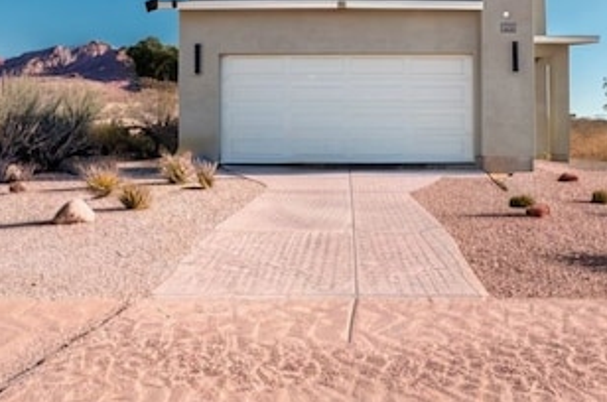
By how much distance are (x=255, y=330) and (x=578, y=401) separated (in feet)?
7.65

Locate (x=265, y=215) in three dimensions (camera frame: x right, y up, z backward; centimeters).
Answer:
(-51, -18, -955)

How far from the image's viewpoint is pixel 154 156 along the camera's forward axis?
55.5ft

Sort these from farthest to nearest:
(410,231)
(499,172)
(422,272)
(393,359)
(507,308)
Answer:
(499,172)
(410,231)
(422,272)
(507,308)
(393,359)

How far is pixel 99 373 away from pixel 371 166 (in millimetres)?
11191

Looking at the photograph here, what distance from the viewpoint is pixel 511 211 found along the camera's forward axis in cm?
958

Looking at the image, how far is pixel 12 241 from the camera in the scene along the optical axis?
8.14 meters

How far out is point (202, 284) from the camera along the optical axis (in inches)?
244

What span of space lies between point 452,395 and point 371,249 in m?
3.77

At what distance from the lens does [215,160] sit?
15.2 metres

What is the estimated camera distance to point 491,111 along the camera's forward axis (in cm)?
1413

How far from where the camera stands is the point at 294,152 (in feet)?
49.9

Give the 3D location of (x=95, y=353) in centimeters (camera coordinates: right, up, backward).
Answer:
(-129, -94, -454)

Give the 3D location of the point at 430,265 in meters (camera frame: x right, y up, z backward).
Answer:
(1.32, -0.65, -6.66)

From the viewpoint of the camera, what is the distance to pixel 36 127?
536 inches

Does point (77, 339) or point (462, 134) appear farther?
point (462, 134)

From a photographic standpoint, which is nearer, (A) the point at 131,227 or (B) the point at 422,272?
(B) the point at 422,272

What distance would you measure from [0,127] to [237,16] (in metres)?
5.23

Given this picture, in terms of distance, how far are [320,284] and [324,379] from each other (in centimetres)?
210

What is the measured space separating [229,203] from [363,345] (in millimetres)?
6195

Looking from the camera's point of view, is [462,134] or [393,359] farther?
[462,134]

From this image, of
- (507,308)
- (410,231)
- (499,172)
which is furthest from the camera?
(499,172)

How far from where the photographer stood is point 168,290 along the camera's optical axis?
6.04 m
